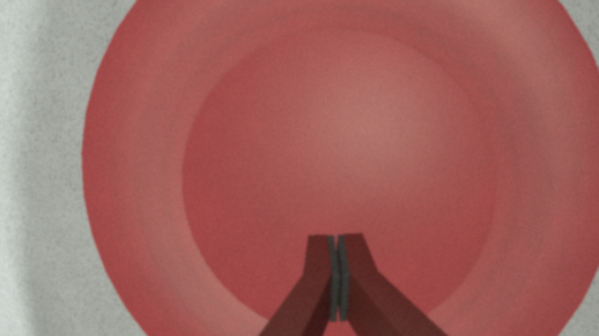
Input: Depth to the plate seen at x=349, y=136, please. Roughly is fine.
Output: 14 centimeters
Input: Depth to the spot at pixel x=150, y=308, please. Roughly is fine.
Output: 16 centimeters
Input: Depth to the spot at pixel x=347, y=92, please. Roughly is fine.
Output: 14 centimeters
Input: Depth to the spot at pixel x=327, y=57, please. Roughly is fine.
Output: 13 centimeters
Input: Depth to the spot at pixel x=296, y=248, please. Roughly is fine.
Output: 15 centimeters
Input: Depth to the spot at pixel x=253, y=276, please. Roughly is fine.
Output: 16 centimeters
